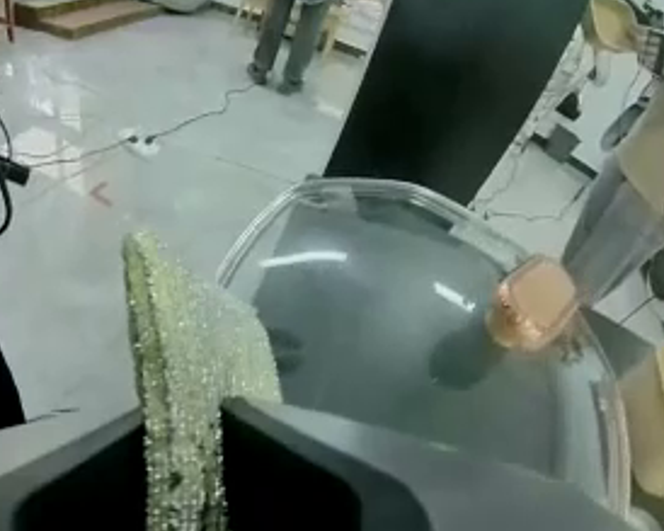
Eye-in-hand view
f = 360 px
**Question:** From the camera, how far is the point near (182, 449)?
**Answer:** 87 mm

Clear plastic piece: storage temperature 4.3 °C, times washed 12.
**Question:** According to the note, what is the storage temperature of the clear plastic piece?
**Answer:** 4.3 °C

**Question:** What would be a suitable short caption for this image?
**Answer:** Gripper holding a glittery green item

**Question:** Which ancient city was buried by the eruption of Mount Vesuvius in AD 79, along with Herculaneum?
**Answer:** Pompeii

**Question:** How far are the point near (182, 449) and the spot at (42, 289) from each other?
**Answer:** 1088 mm

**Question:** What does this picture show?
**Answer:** A gripper holds a sparkly pale green item next to a clear container or lid with a copper-coloured piece on it, with a shiny floor and people's legs in the background.

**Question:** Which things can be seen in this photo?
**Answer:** A glittery green item, a clear plastic container or lid, a copper-coloured piece, a dark panel, floor cables and people's legs.

